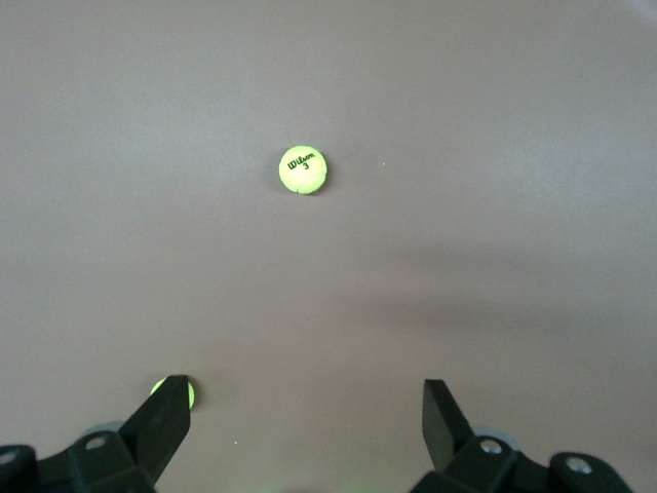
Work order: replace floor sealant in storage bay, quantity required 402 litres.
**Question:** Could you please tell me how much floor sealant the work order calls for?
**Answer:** The work order calls for 402 litres of floor sealant.

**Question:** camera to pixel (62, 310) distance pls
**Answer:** approximately 64.8 centimetres

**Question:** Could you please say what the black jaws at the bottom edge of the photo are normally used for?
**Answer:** They are normally used for gripping and picking up objects.

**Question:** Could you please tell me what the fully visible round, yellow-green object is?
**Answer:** A tennis ball.

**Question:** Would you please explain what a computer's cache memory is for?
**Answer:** Cache memory keeps frequently used data close to the processor so that it can be accessed more quickly.

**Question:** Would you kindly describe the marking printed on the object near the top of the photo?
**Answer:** It has the word "Wilson" with the number 3 below it, printed in dark lettering.

